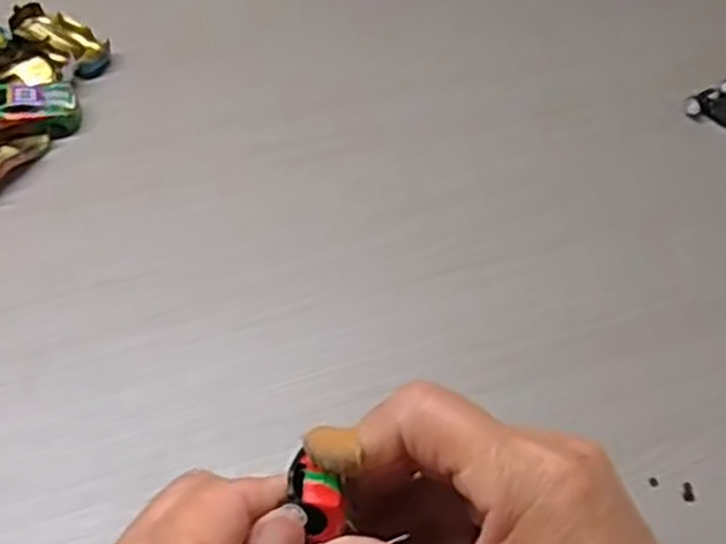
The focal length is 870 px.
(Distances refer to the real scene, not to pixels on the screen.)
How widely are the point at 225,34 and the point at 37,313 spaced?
249 mm

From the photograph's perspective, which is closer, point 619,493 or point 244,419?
point 619,493

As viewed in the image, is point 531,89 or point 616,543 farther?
point 531,89

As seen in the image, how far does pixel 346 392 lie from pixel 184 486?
130 mm

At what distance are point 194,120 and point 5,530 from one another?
26.5 cm

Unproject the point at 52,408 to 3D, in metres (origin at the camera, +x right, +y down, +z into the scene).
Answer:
(-0.137, 0.060, 0.368)

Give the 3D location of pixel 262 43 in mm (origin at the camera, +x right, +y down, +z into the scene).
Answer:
(-64, -143, 553)

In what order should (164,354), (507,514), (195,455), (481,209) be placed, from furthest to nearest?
(481,209)
(164,354)
(195,455)
(507,514)

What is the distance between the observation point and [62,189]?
17.86 inches

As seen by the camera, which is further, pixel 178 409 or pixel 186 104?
pixel 186 104

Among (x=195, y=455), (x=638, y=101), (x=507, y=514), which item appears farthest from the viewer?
(x=638, y=101)

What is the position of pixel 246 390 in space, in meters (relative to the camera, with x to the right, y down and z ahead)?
(-0.052, 0.053, 0.383)

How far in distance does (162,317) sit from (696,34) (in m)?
0.387

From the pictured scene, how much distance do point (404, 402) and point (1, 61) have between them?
0.366 m

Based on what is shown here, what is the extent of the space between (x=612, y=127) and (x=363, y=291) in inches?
7.41

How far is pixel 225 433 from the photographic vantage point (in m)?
0.367

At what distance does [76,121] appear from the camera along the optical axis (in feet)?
1.589

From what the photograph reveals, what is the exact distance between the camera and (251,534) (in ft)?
0.830

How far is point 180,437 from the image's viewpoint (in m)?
0.364

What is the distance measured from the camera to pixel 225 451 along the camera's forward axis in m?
0.360

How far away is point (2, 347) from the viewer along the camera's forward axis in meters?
0.385

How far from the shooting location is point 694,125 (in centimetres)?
52.5

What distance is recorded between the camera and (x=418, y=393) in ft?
0.800
